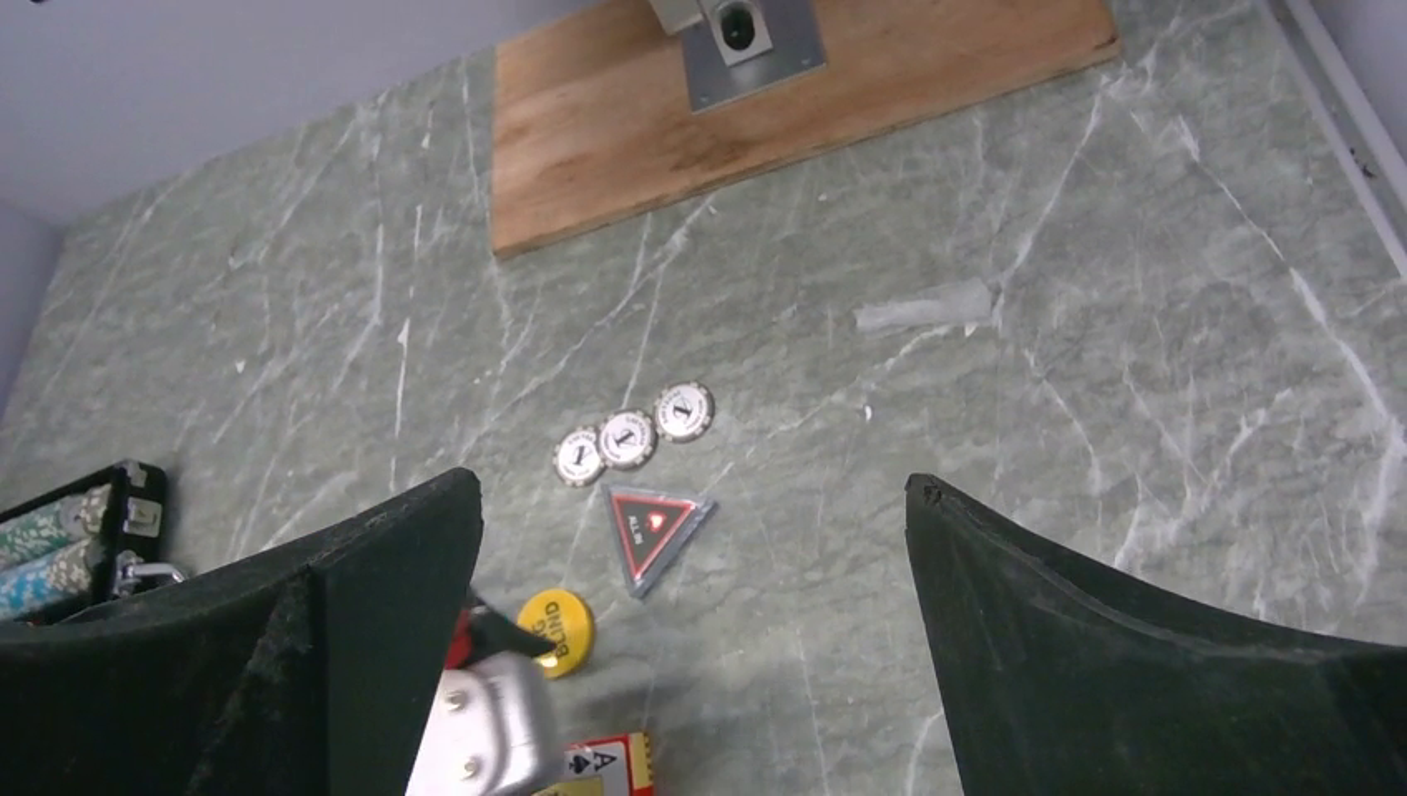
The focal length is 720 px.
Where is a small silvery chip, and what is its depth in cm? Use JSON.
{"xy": [686, 398], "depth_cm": 44.9}
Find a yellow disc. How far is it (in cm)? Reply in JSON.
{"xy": [555, 614], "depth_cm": 42.4}
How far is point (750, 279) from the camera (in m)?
0.466
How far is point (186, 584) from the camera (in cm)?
8.7
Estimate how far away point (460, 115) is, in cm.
63.2
